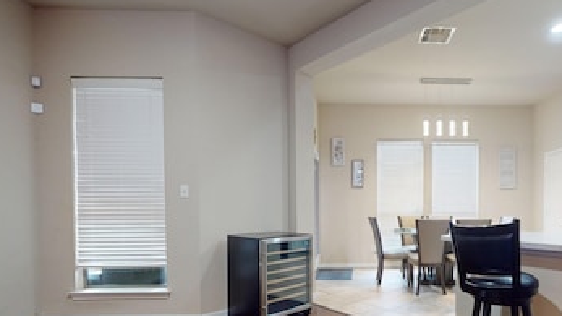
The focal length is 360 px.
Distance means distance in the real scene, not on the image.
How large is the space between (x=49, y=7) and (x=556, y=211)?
6.84m

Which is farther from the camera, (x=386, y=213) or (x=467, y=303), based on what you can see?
(x=386, y=213)

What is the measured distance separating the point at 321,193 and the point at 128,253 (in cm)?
333

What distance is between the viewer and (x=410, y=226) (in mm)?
5490

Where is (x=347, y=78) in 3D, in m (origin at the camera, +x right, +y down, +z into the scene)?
(1.02, -1.10, 5.18)

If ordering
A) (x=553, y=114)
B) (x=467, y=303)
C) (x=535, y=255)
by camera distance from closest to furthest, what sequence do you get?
(x=535, y=255), (x=467, y=303), (x=553, y=114)

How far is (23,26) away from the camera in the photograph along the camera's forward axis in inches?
158

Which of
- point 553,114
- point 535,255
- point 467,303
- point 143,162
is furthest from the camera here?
point 553,114

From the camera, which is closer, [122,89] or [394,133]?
[122,89]

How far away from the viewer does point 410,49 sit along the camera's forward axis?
4051 mm

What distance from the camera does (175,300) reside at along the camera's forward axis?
11.8 feet

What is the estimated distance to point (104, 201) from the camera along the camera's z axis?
12.7 feet

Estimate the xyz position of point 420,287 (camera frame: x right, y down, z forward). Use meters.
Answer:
(1.85, 1.71, 4.22)

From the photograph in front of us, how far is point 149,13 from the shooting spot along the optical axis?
3.95 metres

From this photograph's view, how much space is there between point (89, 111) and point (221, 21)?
1485 mm

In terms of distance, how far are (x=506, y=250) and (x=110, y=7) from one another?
3.94 metres

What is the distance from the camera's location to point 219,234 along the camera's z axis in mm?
3745

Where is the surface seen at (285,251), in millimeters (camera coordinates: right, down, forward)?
(93, 935, 3491)

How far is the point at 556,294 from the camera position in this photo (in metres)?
1.73

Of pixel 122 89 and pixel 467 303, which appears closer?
pixel 467 303

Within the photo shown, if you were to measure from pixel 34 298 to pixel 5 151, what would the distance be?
132 cm

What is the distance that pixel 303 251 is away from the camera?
144 inches

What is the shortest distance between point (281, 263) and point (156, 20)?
2.55 meters
